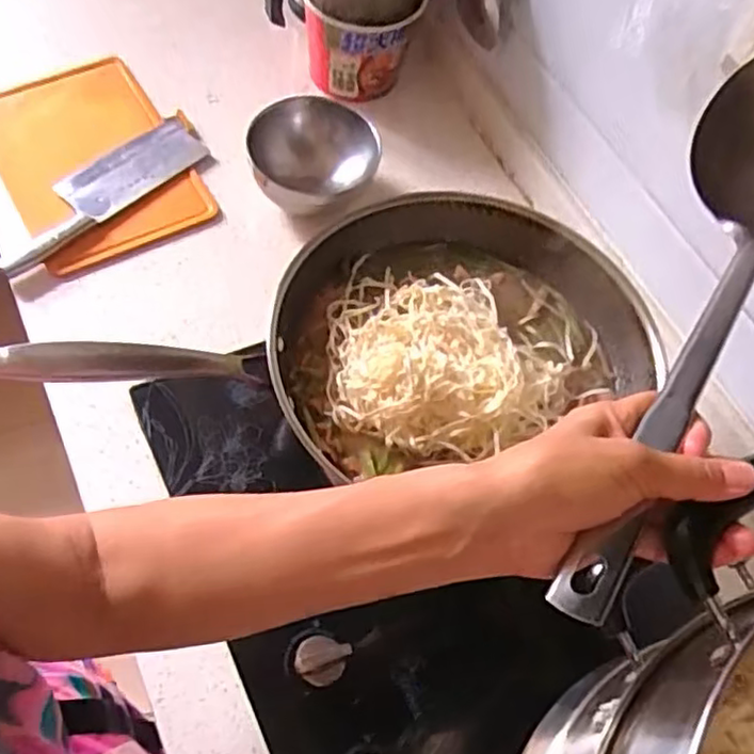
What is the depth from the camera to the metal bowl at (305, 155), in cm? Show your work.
Edges: (247, 155), (381, 155)
Actual size across the line of sight: about 14.9 cm
Size in the image = 381 - 247 = 134 px
Focal length: about 700 px
Distance from the camera = focal length * actual size / size in the image = 700 * 14.9 / 134 = 77.8 cm
